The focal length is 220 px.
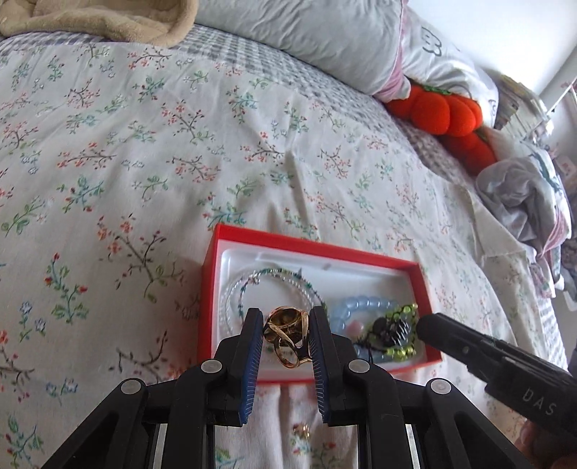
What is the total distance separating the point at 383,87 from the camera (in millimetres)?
598

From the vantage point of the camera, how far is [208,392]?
0.069 meters

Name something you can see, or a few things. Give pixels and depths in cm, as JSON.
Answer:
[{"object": "floral bedspread", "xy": [152, 152], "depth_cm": 24.2}, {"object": "red box", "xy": [419, 291], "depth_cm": 21.2}]

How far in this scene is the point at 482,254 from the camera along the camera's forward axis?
0.457m

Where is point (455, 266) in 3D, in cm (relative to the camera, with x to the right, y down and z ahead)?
(27.4, 3.9, 37.1)

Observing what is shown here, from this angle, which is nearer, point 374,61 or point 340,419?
point 340,419

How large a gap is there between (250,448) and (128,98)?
0.404m

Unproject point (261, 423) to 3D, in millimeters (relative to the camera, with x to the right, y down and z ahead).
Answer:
(-19, 126, 151)

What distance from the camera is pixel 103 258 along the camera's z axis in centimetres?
15.8

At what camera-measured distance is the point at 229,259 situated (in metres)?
0.168

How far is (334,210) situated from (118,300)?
24.1 centimetres

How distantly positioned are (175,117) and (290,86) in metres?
0.199

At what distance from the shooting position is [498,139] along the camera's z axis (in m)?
0.629

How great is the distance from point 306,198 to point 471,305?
1.017 feet

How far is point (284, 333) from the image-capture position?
0.119 metres

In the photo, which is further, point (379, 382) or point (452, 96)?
point (452, 96)

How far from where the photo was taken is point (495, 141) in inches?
24.80

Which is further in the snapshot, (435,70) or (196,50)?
(435,70)
